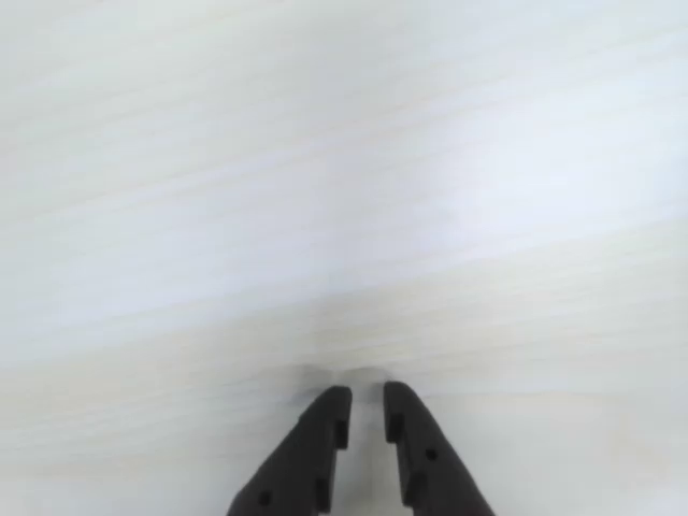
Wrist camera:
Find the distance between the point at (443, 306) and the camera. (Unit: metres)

roughly 0.126m

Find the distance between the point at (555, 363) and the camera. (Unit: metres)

roughly 0.122m

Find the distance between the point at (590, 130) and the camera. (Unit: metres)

roughly 0.119m

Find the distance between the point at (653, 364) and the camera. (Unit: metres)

roughly 0.117m

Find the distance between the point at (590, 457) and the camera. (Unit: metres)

roughly 0.121m

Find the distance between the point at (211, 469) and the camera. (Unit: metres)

roughly 0.139m

